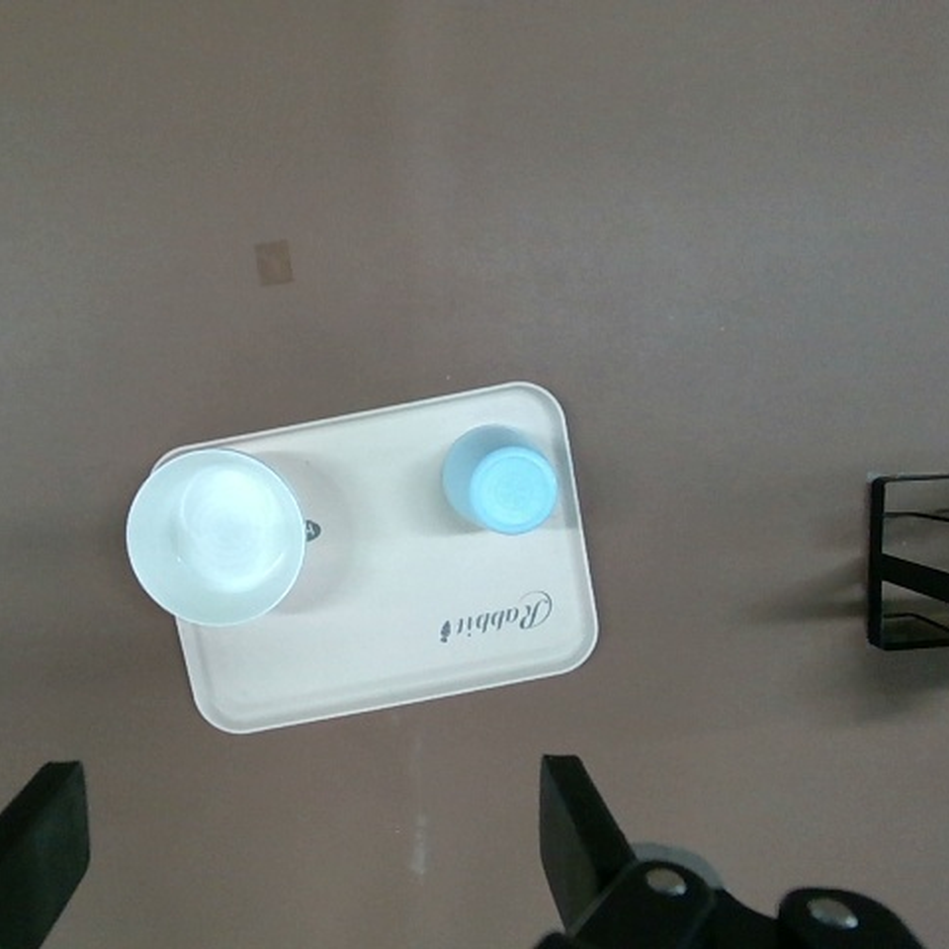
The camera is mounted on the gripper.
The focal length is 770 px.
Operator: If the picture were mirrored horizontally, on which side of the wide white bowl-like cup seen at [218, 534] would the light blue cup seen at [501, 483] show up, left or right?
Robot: left
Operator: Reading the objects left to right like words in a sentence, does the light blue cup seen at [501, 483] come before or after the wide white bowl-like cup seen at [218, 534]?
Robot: after
